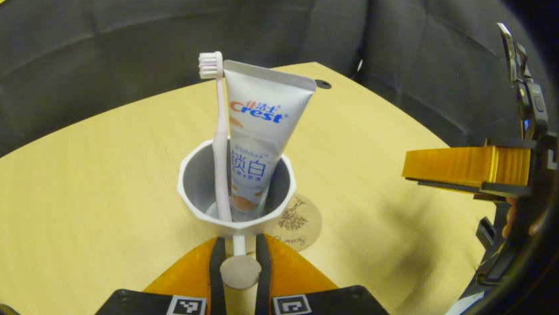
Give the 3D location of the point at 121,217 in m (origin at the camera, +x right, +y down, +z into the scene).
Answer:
(-0.203, 0.096, 0.215)

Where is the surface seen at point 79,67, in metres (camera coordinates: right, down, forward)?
(-0.436, -0.230, 0.274)

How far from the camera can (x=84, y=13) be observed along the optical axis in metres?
0.191

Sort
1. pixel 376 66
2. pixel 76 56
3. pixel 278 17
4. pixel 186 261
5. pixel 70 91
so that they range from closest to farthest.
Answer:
pixel 186 261 < pixel 76 56 < pixel 70 91 < pixel 278 17 < pixel 376 66

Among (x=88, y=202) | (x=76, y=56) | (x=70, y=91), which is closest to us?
(x=88, y=202)

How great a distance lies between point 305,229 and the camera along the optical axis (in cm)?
26.1

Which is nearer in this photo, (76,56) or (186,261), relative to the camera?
(186,261)

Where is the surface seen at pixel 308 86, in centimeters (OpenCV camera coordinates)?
(1.5, -3.7, 9.5)

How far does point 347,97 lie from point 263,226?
52.0cm

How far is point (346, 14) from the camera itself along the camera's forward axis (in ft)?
2.149

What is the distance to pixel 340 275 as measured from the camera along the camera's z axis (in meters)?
0.224

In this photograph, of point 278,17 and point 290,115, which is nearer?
point 290,115

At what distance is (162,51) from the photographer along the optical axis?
15.53 inches

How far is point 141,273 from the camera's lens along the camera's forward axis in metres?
0.174

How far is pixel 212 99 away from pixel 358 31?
2.595 ft

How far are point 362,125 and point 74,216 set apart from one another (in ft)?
1.905

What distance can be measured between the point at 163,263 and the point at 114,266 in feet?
0.221

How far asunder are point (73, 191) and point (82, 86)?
30.9cm

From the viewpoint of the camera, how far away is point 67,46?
21.6 cm

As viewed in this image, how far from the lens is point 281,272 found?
9.5 centimetres

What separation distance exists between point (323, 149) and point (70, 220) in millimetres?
438

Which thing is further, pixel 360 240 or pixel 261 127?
pixel 360 240

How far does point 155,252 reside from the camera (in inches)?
7.81
